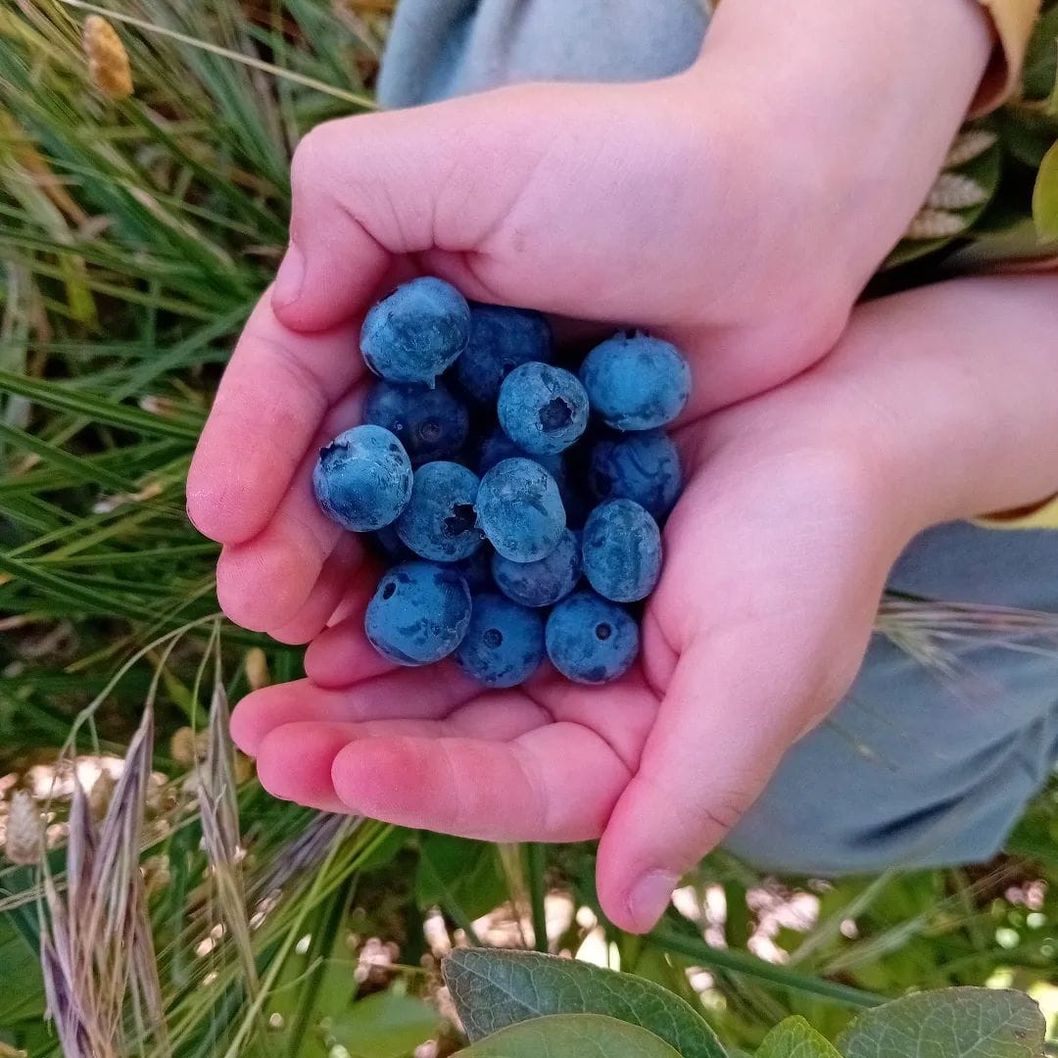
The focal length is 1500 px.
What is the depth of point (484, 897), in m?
0.293
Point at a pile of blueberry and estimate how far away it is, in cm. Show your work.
Position in the image: (506, 487)
Opposite edges: (453, 287), (564, 674)
Apparent size = sqrt((564 - 453)**2 + (674 - 287)**2) = 403 px
Physical size ~ 6.1 cm
Depth = focal length * physical size / apparent size = 1500 * 6.1 / 403 = 22.7 cm
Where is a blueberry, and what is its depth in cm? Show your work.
Position in the image: (636, 381)
Opposite edges: (581, 372), (690, 389)
Apparent size = sqrt((690 - 581)**2 + (389 - 372)**2) = 110 px
Physical size ~ 1.7 cm
Depth = focal length * physical size / apparent size = 1500 * 1.7 / 110 = 23.2 cm
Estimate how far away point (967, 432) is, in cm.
24.1
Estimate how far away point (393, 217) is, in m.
0.220
